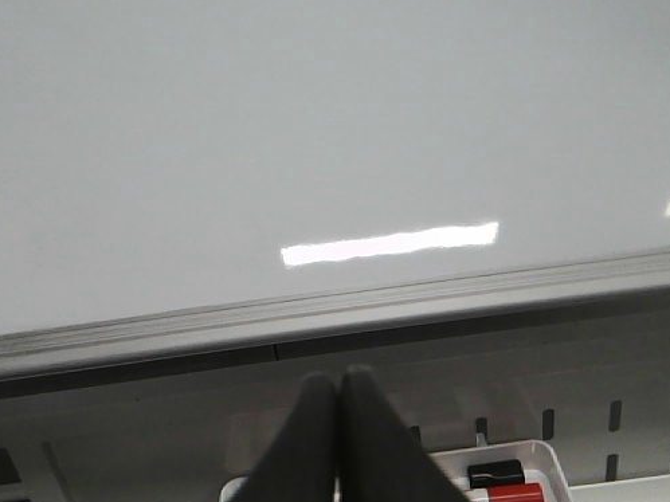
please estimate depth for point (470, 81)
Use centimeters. 30.9 cm.
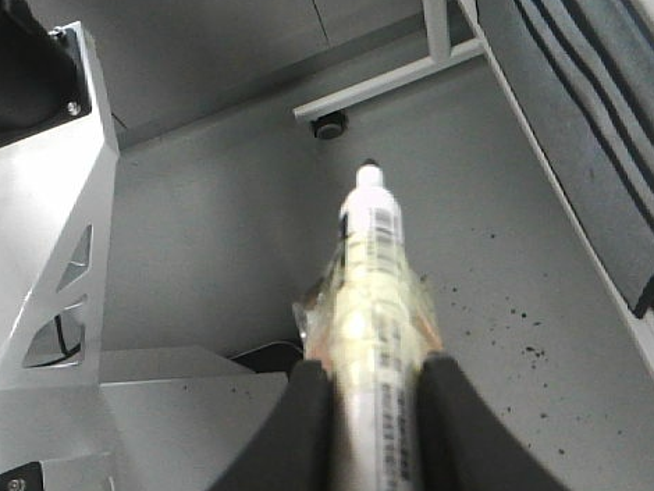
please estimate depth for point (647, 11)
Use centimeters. 32.0 cm.
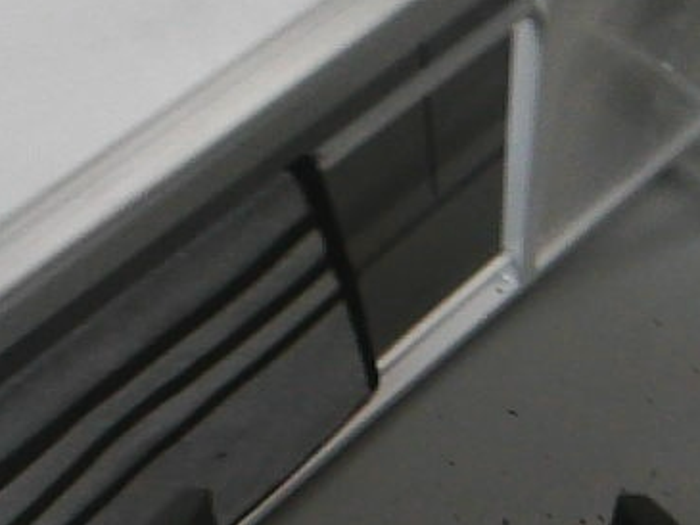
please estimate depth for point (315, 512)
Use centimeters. 104.4 cm.
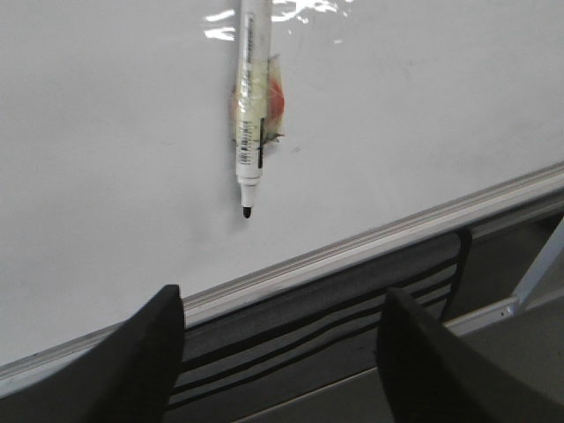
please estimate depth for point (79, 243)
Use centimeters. 24.5 cm.
